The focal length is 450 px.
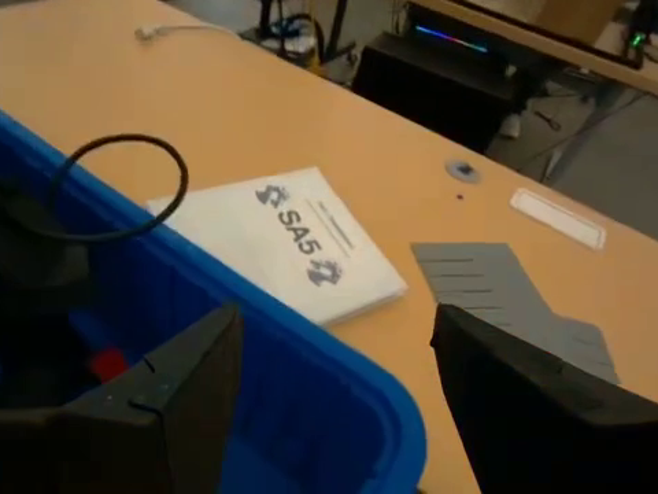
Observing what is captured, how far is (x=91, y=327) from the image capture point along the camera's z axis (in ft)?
1.52

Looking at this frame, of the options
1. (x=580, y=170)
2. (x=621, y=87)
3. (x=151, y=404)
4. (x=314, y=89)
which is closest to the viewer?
(x=151, y=404)

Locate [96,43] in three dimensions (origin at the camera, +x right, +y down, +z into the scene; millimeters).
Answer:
(-547, -479, 1002)

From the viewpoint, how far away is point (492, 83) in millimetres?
1782

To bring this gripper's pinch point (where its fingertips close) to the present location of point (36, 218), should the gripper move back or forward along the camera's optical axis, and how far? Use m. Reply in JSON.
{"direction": "forward", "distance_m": 0.158}

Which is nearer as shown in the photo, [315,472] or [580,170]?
[315,472]

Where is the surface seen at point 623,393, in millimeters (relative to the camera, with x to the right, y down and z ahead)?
(43, 21, 68)

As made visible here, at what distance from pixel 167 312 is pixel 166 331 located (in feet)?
0.09

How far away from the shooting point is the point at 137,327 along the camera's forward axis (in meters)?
0.42

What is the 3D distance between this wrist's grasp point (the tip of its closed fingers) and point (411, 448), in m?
0.20

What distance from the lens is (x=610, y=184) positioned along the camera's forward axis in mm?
2664

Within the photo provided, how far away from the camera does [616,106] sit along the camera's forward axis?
7.070 feet

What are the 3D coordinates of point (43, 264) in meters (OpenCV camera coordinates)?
(-0.181, 0.011, 0.267)

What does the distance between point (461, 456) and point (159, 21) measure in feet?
4.04

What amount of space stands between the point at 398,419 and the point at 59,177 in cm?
33.3

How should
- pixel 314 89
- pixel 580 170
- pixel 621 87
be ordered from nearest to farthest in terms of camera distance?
pixel 314 89
pixel 621 87
pixel 580 170

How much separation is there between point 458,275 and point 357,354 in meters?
0.45

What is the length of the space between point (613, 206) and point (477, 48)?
1158 millimetres

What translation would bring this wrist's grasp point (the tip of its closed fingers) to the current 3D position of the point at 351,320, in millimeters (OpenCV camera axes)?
(28, 80, 498)

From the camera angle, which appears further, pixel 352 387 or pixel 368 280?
pixel 368 280

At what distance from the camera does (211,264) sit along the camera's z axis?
0.34m

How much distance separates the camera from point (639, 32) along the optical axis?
6.729 feet

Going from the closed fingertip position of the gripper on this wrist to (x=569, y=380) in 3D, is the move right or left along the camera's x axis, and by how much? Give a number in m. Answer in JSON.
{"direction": "right", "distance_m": 0.036}

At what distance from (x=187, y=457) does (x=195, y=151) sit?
2.575 feet

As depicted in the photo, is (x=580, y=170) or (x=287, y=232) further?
(x=580, y=170)

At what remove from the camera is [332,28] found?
2614 millimetres

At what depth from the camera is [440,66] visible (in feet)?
5.87
